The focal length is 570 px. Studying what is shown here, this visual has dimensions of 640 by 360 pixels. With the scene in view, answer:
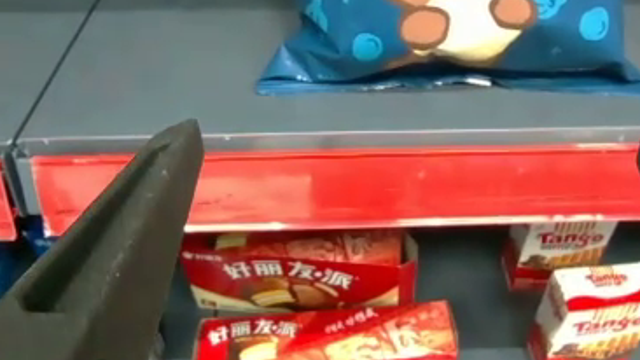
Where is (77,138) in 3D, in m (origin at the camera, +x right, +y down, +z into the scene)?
(-0.118, -0.021, 0.298)

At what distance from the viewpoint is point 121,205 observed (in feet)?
0.326

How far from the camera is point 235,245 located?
2.101 ft

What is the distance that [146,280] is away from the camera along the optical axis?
9.7 cm

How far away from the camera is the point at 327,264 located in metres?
0.624

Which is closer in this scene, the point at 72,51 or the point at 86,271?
the point at 86,271

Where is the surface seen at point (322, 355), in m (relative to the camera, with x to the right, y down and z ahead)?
(0.005, 0.166, 0.551)

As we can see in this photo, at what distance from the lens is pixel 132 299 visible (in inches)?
3.62

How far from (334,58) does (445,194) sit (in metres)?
0.092

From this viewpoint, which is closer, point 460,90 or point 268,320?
point 460,90

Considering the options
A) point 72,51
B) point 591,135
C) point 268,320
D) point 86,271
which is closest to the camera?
point 86,271

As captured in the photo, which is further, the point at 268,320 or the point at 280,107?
the point at 268,320

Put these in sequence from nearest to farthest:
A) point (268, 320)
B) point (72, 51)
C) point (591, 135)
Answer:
1. point (591, 135)
2. point (72, 51)
3. point (268, 320)

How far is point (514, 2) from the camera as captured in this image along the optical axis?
271 millimetres

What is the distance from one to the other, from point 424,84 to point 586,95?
90mm

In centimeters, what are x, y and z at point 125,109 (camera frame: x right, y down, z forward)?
(-10.0, -3.7, 31.3)

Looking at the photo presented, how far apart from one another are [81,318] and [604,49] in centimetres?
28.2

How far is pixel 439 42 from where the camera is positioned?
0.935 ft

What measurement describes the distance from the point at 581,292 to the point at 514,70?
13.16 inches

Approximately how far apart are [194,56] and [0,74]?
0.346 ft

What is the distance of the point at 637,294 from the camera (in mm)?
539

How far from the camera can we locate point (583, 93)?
0.301 m

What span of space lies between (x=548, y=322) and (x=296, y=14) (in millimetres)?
417
